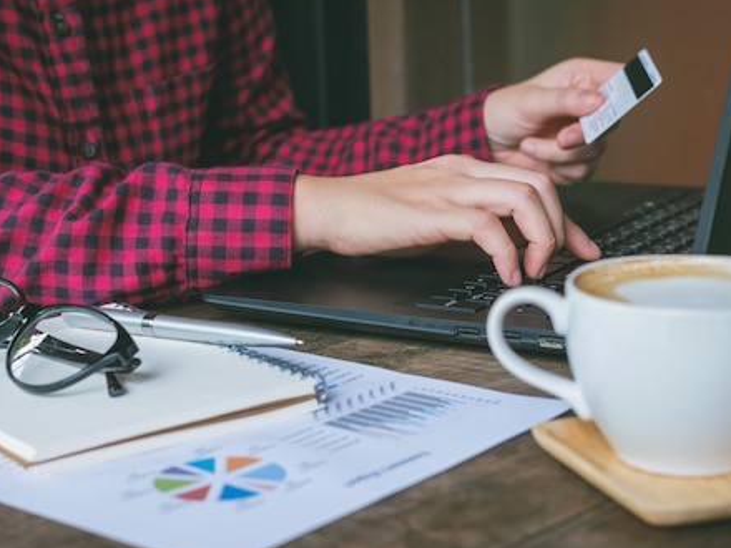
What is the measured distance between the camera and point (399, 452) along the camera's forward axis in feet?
1.82

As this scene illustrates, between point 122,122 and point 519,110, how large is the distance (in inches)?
19.7

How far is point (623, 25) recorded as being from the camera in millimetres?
2293

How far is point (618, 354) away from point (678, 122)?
1.93m

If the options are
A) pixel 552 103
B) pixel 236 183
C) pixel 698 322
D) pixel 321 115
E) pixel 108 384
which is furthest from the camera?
pixel 321 115

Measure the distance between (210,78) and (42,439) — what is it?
0.95 meters

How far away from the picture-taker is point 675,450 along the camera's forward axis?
19.0 inches

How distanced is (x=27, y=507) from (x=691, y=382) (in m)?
0.30

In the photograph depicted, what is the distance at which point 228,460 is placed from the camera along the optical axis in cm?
55

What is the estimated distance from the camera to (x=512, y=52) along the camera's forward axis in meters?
2.46

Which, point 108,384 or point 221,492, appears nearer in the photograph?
point 221,492

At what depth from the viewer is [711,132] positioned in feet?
7.34

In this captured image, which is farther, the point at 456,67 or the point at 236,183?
the point at 456,67

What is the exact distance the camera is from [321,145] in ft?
4.78

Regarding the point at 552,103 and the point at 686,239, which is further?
the point at 552,103

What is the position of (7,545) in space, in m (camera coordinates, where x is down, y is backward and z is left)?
(0.12, -0.48, 0.16)

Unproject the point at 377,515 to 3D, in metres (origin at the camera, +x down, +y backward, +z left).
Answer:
(0.11, -0.49, -0.01)

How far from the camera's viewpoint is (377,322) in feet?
2.52

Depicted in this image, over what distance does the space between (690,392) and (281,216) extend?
0.52 meters

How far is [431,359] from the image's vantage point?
722 mm

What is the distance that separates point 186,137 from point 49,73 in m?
0.21

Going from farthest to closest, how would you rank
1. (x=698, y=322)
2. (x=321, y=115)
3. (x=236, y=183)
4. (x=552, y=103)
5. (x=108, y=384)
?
(x=321, y=115) > (x=552, y=103) > (x=236, y=183) > (x=108, y=384) > (x=698, y=322)

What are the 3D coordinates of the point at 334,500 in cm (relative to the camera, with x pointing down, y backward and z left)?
(10, -50, 1)
